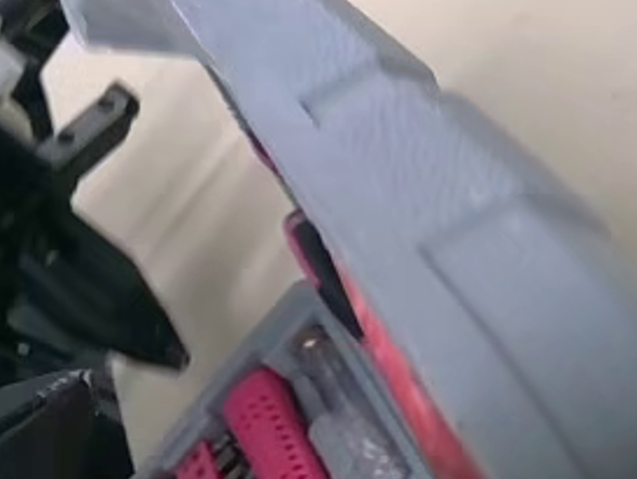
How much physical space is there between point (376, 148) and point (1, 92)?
219 millimetres

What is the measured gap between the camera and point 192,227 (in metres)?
0.412

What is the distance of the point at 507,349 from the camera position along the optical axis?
3.11 inches

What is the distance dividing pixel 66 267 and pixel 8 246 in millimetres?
19

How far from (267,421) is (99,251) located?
3.30 inches

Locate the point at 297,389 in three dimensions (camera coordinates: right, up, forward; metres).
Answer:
(-0.007, -0.046, 0.279)

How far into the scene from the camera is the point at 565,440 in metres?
0.075

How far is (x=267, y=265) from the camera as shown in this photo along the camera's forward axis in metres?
0.350

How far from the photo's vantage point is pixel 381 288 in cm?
8.4

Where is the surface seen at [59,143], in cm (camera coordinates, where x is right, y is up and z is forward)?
(-8.6, 3.1, 30.8)

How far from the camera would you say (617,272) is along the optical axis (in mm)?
86

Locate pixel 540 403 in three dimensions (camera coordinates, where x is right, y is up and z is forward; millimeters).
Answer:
(18, -14, 76)

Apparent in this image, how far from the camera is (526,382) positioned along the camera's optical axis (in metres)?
0.078

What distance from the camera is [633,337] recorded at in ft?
0.261

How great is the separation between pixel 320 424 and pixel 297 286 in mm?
50

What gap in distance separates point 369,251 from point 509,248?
1.3 centimetres

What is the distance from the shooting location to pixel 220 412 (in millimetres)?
297

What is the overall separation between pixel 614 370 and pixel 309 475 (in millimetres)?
180
